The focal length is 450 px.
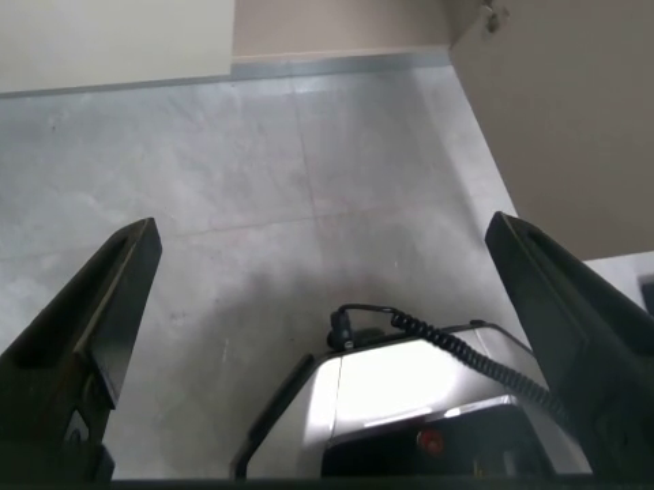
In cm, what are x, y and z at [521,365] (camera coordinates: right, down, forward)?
(23.8, 14.9, 56.1)

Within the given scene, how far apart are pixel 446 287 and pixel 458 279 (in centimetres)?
2.9

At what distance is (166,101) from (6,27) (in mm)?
289

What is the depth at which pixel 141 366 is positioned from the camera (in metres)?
0.626

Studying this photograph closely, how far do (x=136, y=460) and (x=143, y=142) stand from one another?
1.549 feet

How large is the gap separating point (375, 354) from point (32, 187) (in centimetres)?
53.3

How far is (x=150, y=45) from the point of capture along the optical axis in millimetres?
454

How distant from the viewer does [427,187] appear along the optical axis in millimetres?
780

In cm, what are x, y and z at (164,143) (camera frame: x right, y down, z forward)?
(-24.8, -15.5, 66.1)

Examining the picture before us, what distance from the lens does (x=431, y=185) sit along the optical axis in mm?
782

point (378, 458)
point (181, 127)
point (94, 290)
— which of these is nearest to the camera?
point (94, 290)

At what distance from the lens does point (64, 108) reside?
0.628 meters

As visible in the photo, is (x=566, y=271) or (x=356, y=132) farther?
(x=356, y=132)

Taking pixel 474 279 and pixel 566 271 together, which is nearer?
pixel 566 271

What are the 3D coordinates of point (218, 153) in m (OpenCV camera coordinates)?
(-0.169, -0.143, 0.682)

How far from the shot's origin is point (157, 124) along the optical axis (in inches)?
26.02

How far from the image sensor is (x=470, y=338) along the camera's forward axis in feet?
1.815

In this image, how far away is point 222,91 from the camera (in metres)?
0.692

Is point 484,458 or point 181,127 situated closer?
point 484,458

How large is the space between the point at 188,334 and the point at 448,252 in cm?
45.9

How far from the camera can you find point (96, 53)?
444 mm

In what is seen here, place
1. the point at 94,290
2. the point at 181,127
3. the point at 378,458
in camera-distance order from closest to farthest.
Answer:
the point at 94,290 → the point at 378,458 → the point at 181,127

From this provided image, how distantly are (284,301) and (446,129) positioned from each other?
41.7cm
